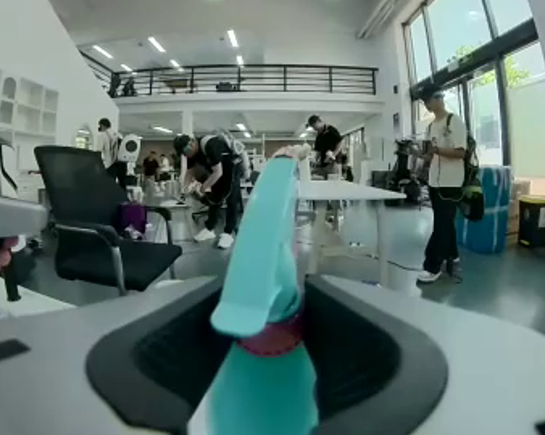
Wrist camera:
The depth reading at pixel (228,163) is 2.44 m.
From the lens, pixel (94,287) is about 1.60 m away.
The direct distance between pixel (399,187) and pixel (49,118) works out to 6.13 m.
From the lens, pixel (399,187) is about 4.66 m away.
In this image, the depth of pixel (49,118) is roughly 2.44 m.
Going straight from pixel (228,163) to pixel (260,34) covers 4.96 m.
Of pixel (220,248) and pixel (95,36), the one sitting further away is pixel (95,36).
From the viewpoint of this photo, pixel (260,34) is 5.16 m away.
